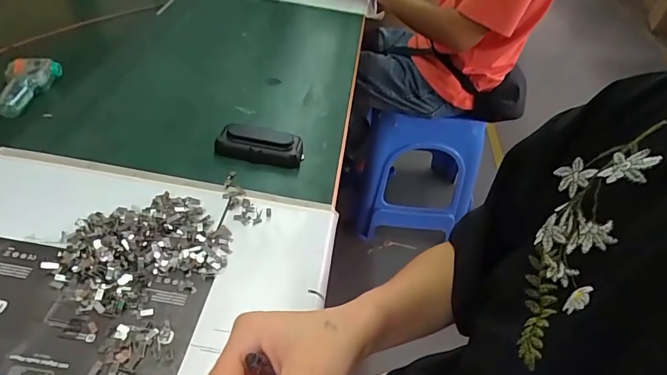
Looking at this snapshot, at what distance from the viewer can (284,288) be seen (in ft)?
1.361

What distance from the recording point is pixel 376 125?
119.7cm

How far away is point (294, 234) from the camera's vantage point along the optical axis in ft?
1.512

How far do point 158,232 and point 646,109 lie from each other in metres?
0.412

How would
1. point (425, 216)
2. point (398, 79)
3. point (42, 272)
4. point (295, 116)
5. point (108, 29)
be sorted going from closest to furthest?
point (42, 272), point (295, 116), point (108, 29), point (398, 79), point (425, 216)

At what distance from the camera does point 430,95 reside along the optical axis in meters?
1.030

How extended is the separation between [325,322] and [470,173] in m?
1.063

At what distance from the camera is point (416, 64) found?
3.397ft

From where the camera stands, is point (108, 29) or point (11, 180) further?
point (108, 29)

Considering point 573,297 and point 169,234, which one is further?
point 169,234

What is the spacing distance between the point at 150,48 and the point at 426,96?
2.039 feet

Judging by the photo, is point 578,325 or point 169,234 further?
point 169,234

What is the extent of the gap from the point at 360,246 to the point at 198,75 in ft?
2.532

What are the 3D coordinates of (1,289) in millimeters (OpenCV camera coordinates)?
(-295, 91, 374)

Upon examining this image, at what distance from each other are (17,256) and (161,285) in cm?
14.1

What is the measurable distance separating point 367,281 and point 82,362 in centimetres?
107.1

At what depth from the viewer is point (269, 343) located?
24.4 centimetres

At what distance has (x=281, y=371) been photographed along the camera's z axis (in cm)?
23.6

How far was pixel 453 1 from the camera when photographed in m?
0.986

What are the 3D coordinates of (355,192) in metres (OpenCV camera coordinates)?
(0.069, 0.016, 1.316)

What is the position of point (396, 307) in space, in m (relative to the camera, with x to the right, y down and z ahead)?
(0.047, 0.091, 0.318)

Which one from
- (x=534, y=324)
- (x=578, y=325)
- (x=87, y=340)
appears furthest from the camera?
(x=87, y=340)

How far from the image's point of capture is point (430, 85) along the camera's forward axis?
40.28 inches
